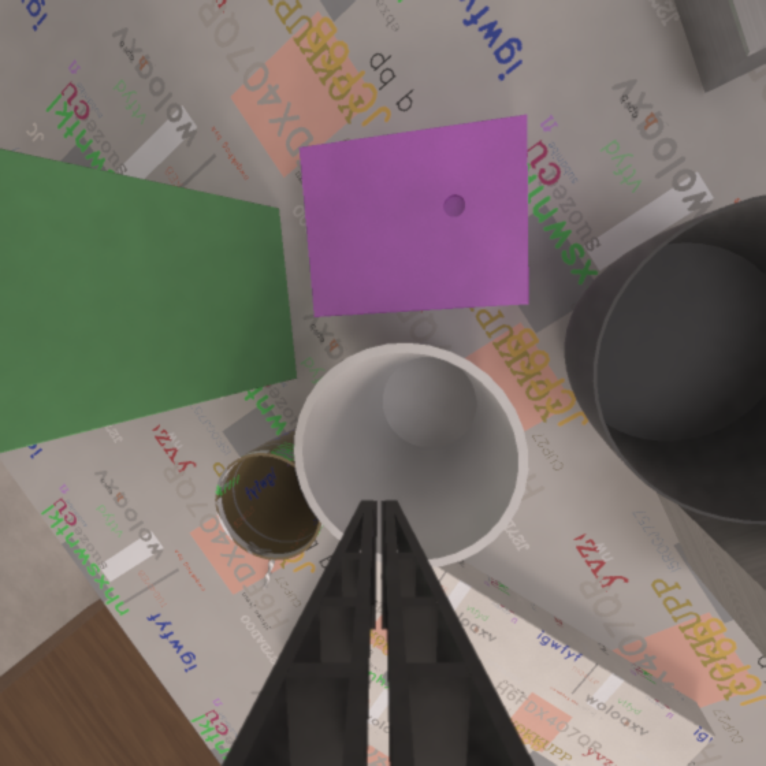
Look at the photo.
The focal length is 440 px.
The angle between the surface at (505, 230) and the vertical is 90°.
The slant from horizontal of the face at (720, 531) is 90°.
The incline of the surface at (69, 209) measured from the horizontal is 70°.
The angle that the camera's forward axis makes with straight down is 15°.
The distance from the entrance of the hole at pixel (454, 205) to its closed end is 0.4 centimeters.
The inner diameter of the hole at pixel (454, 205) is 0.9 centimeters.
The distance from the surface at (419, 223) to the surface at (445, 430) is 10.4 centimeters.
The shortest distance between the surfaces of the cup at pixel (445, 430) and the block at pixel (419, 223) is 1.6 centimeters.
